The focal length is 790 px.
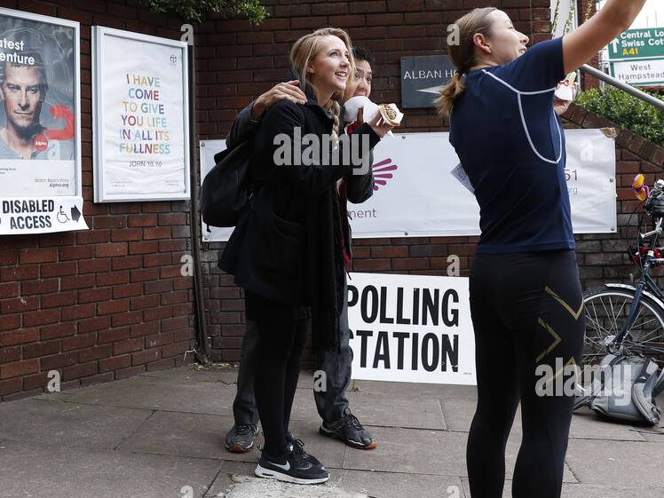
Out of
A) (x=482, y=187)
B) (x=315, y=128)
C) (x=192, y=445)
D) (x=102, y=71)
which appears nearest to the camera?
(x=482, y=187)

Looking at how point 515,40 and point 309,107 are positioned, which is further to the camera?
point 309,107

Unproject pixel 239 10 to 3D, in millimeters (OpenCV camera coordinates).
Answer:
(-710, -1825, 5950)

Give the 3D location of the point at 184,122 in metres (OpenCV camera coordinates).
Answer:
(-1.15, -0.98, 6.13)

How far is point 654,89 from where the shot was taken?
20419mm

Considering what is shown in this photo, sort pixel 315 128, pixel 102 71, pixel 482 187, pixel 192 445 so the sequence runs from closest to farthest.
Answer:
1. pixel 482 187
2. pixel 315 128
3. pixel 192 445
4. pixel 102 71

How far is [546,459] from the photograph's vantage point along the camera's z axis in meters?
2.43

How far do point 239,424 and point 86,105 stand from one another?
262cm

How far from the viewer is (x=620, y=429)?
5.04m

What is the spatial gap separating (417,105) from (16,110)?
2.94 metres

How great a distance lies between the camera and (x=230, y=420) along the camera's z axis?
482 centimetres

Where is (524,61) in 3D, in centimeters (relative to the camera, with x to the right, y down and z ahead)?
(57, -56, 233)

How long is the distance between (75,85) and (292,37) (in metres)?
1.75

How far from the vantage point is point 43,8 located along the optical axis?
521 cm

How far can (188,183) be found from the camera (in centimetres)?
619

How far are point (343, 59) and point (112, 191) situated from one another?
2.77 m

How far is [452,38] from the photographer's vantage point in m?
2.78

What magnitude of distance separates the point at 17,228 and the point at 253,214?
226 cm

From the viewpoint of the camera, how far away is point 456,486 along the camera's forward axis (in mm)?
3848

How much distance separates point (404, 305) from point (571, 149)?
1.84 m

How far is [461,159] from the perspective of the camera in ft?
8.71

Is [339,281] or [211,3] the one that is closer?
[339,281]

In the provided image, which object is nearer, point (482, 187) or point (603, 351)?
point (482, 187)
